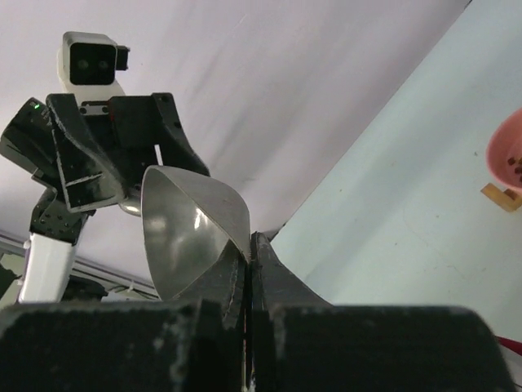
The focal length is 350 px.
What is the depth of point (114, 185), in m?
0.26
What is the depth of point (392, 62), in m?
0.75
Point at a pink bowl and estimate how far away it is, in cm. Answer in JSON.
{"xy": [510, 142], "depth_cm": 43.7}
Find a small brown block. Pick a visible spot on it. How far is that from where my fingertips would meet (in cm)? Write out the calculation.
Where the fingertips would meet: at (249, 238), depth ≈ 14.9 cm
Small brown block: at (506, 199), depth ≈ 42.3 cm
Ahead = object depth - fingertip depth = 42.3 - 14.9 = 27.4 cm
Right of the fingertips ≈ 31.1 cm
Down from the fingertips ≈ -1.5 cm
Straight-line distance = sqrt(ahead^2 + right^2 + down^2) = sqrt(27.4^2 + 31.1^2 + (-1.5)^2) = 41.5 cm
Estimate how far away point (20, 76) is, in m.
0.66
